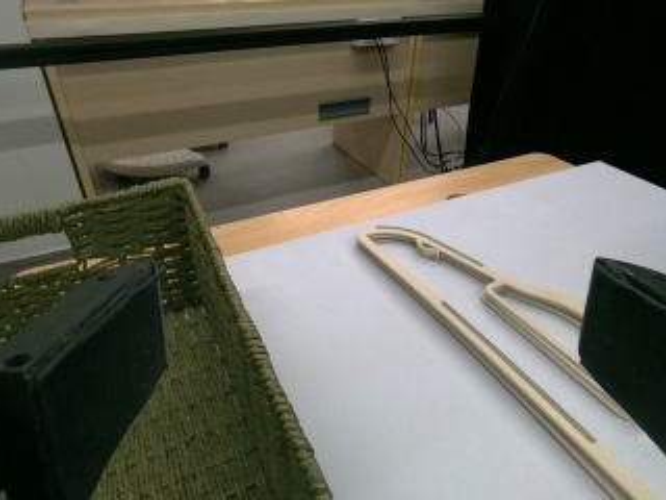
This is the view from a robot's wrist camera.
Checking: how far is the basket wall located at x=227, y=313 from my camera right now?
248 millimetres

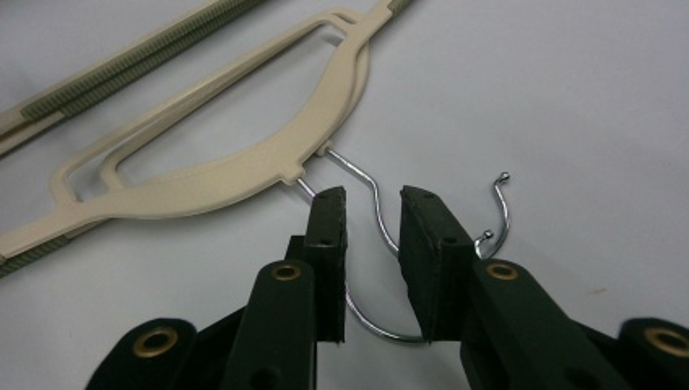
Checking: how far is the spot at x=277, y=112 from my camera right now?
167 millimetres

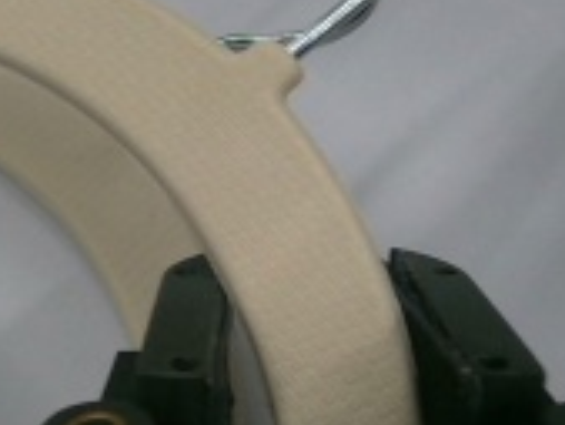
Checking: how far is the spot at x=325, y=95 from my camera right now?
152 millimetres

